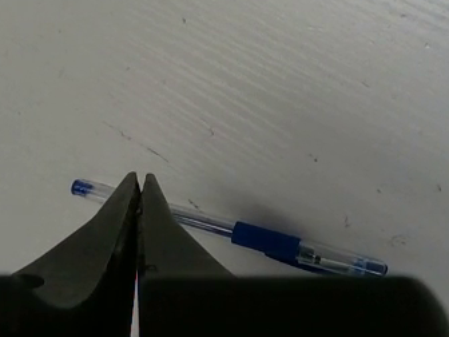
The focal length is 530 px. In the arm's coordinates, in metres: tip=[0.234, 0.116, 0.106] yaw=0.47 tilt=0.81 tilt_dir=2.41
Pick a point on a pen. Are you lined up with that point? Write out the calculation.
Pen: at (317, 258)
Spot straight below the gripper: (224, 136)
Error right in the image: about 0.044 m
Error up in the image: about -0.051 m
Image right, in the arm's axes = (cos(yaw), sin(yaw)) = (cos(0.47), sin(0.47)) = (0.892, 0.453)
Image up, in the arm's axes = (-sin(yaw), cos(yaw)) = (-0.453, 0.892)
Move = error right * image right + error up * image up = 0.044 * (0.892, 0.453) + (-0.051) * (-0.453, 0.892) = (0.062, -0.026) m
Goal = tip + move = (0.234, 0.116) + (0.062, -0.026) = (0.296, 0.090) m
Distance to move = sqrt(0.062^2 + (-0.026)^2) = 0.067 m
Lined up (within 0.02 m)? 0.067 >= 0.02, so no
